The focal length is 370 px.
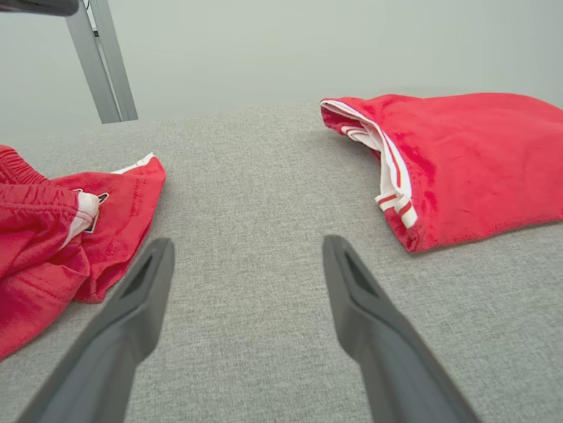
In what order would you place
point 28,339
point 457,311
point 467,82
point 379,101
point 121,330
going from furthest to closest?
point 467,82 → point 379,101 → point 457,311 → point 28,339 → point 121,330

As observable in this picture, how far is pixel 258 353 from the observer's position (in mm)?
189

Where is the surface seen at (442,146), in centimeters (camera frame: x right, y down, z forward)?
(11.8, -4.8, 29.1)

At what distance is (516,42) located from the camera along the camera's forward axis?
30.58 inches

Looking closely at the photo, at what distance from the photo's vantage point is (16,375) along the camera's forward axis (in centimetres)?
17.1

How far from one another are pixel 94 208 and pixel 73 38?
1.880 feet

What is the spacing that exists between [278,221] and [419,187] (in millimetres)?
95

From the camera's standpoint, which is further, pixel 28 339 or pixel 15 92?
pixel 15 92

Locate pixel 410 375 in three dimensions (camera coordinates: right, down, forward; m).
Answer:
(0.023, 0.030, 0.070)

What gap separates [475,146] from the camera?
0.29 metres

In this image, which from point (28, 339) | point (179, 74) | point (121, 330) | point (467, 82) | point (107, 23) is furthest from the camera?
point (467, 82)

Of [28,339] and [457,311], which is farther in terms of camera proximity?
[457,311]

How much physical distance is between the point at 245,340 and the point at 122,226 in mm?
112

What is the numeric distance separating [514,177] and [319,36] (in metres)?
0.53

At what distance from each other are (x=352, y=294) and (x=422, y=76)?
31.34 inches

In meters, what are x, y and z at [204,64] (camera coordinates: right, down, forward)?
(-0.145, -0.276, 0.685)

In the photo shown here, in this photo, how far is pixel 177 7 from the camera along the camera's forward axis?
621 mm

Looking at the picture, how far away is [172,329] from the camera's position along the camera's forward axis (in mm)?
195

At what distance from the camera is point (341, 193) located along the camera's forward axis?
0.943 ft

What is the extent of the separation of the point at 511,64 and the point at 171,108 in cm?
69.1

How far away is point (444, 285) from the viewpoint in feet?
0.74

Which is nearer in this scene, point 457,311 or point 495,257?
point 457,311

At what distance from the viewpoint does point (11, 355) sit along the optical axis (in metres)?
0.18
